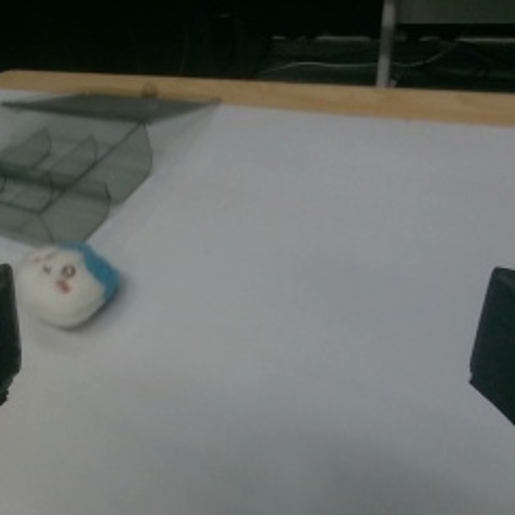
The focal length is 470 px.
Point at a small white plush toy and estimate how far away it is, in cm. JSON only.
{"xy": [65, 275], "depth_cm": 27.0}
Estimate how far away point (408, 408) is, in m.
0.21
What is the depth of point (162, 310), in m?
0.28
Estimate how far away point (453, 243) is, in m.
0.28
